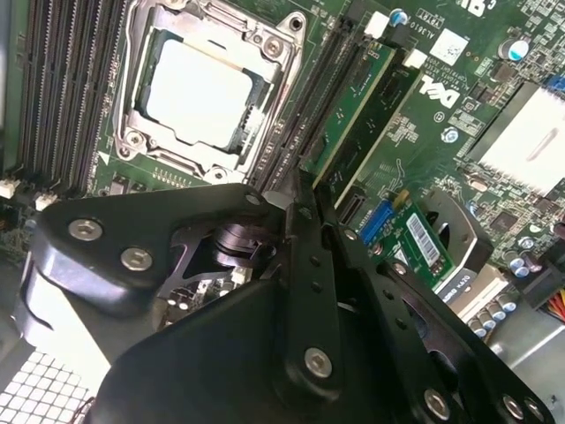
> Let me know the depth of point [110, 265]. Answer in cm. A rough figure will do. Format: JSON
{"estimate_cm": 7}
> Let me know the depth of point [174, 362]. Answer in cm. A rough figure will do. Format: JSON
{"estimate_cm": 6}
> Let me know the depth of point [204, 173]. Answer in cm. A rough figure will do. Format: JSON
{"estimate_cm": 19}
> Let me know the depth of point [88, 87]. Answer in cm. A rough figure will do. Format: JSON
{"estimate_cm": 17}
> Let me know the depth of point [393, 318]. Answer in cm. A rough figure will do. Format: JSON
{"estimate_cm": 9}
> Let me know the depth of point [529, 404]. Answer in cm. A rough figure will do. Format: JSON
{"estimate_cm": 8}
